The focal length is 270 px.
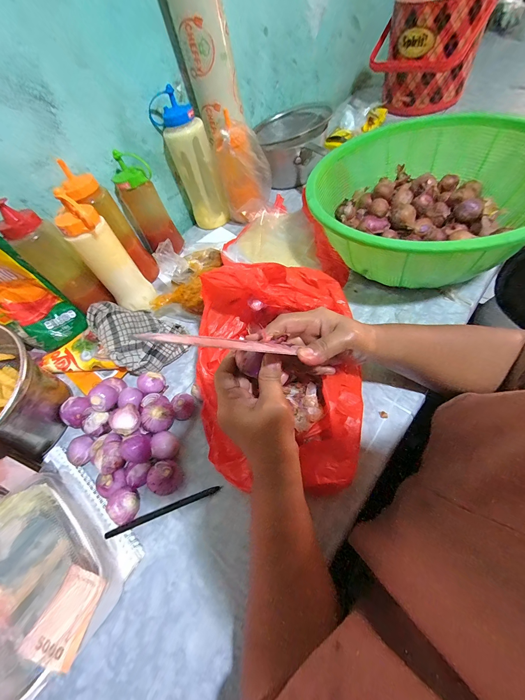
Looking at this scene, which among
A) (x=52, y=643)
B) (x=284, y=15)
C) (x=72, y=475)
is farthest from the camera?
(x=284, y=15)

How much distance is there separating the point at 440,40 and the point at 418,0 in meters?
0.10

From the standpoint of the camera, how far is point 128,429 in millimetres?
354

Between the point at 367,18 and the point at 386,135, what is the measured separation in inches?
27.88

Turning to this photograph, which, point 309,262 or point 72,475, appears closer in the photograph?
point 72,475

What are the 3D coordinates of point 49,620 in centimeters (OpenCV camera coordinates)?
(-19.2, 24.3, 24.6)

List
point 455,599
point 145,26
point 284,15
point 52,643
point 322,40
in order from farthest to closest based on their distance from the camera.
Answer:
point 322,40
point 284,15
point 145,26
point 52,643
point 455,599

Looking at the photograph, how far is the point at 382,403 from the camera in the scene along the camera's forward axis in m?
0.36

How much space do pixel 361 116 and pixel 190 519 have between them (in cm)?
97.9

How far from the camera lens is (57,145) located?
44.6 cm

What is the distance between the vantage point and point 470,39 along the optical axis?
25.47 inches

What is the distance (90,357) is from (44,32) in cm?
46.4

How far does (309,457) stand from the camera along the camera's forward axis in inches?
11.46

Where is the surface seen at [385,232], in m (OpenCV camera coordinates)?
(0.216, -0.208, 0.484)

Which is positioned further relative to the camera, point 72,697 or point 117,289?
point 117,289

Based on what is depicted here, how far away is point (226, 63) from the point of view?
0.51m

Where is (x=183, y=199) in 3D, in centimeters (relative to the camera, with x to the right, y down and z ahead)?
(-19.0, -36.2, 66.1)

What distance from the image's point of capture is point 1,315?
0.48 meters

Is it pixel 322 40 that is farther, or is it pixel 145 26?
pixel 322 40

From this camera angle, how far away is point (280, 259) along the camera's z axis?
0.51 metres

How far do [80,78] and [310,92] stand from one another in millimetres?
635

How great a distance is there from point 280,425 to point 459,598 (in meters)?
0.15

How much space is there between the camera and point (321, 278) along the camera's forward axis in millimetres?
420
